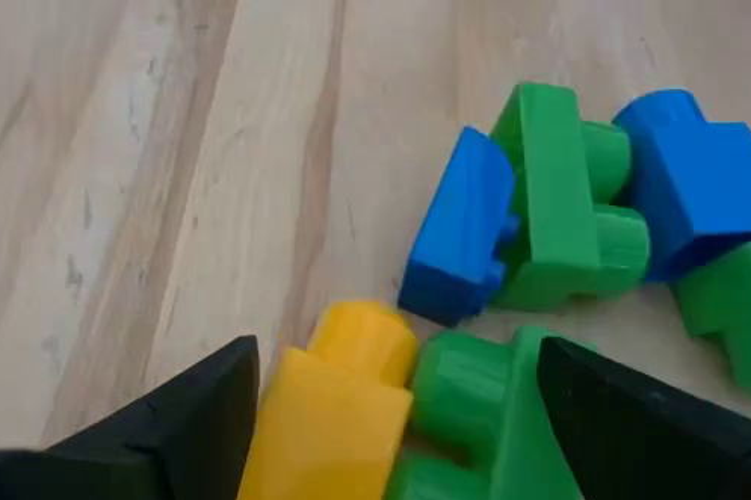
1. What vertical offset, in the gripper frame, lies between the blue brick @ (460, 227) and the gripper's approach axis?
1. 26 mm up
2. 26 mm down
1.
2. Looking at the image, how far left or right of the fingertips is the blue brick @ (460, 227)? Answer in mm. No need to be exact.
14 mm to the right
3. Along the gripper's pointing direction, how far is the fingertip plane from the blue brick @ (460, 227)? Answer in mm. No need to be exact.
16 mm
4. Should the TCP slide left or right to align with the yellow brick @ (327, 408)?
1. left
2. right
1.
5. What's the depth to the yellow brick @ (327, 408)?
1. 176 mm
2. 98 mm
2.
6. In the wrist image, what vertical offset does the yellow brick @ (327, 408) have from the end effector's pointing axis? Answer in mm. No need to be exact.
4 mm down
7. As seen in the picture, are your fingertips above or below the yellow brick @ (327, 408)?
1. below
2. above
2.
